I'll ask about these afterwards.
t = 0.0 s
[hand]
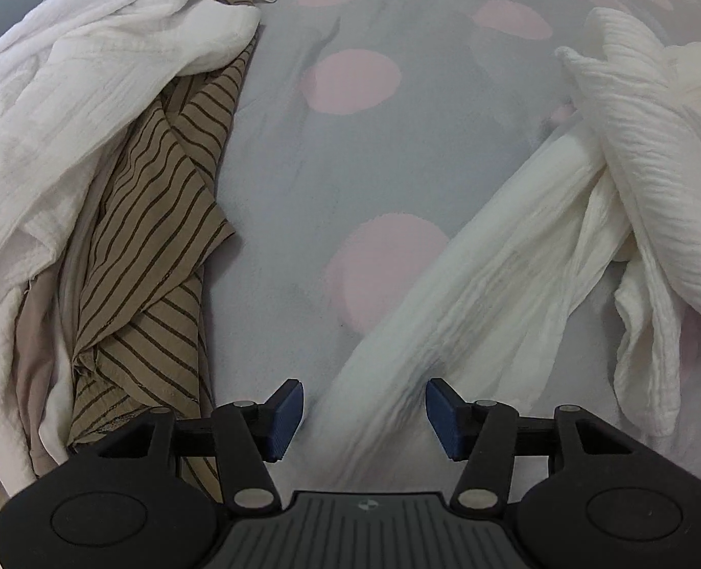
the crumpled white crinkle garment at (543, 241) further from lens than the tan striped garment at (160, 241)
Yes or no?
no
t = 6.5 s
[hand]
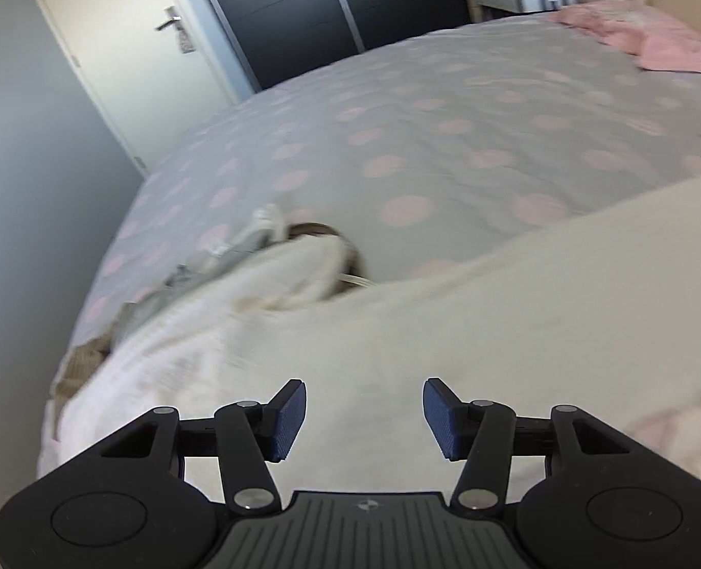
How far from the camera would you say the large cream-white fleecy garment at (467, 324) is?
about 37.7 cm
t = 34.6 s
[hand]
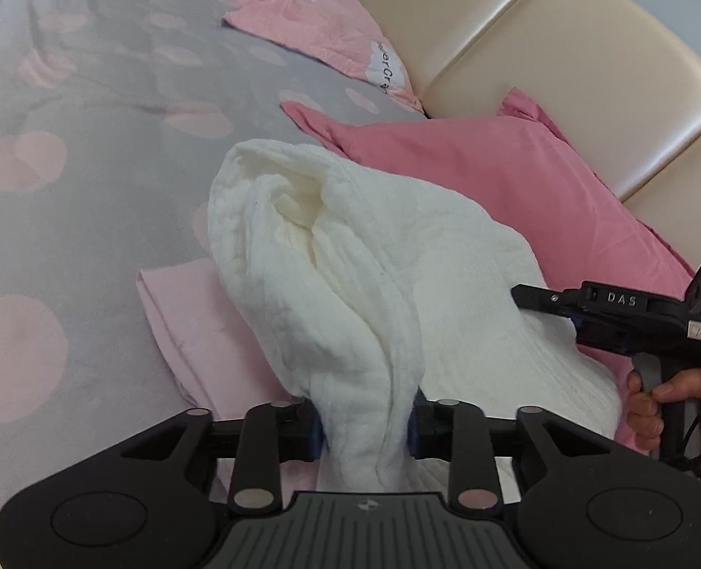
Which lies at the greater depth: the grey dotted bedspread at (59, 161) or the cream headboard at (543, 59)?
the cream headboard
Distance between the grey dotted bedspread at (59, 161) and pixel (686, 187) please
about 78.2 cm
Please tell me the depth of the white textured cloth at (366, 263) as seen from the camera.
about 12.1 cm
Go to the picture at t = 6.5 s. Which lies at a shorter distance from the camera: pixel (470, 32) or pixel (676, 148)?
pixel (676, 148)
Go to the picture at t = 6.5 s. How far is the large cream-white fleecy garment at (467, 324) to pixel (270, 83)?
about 230.3 cm
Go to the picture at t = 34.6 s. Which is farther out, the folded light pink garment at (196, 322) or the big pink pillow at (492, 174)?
the big pink pillow
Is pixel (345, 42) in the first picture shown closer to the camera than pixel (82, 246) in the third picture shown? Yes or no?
no
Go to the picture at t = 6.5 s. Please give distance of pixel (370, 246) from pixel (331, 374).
about 21.1 cm
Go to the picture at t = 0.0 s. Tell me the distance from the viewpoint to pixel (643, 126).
about 12.6 cm
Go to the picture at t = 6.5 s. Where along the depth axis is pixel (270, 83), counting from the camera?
about 215.6 cm
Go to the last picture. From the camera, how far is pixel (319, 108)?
about 48.4 cm
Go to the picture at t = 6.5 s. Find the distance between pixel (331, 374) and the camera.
about 35.2 cm
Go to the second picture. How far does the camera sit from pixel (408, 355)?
about 36.8 cm
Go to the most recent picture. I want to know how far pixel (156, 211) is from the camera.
about 23.1 cm
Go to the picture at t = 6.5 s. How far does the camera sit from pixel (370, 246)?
about 50.9 cm
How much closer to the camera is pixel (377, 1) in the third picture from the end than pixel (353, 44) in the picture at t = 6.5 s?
174.7 cm
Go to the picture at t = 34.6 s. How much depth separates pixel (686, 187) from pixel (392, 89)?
about 32.2 cm
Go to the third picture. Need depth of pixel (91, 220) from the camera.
about 19.6 cm
